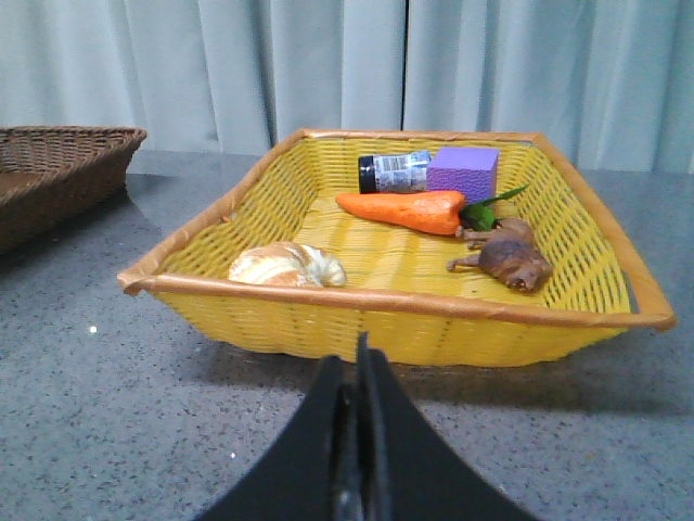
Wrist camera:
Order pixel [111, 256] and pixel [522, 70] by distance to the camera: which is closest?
pixel [111, 256]

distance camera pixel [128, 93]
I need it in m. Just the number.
0.821

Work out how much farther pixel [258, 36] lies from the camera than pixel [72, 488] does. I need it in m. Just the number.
0.502

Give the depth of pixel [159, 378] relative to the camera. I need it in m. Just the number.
0.332

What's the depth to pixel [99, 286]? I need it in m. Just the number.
0.445

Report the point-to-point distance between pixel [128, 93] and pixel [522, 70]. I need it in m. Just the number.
0.573

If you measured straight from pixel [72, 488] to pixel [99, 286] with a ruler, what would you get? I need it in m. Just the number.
0.218

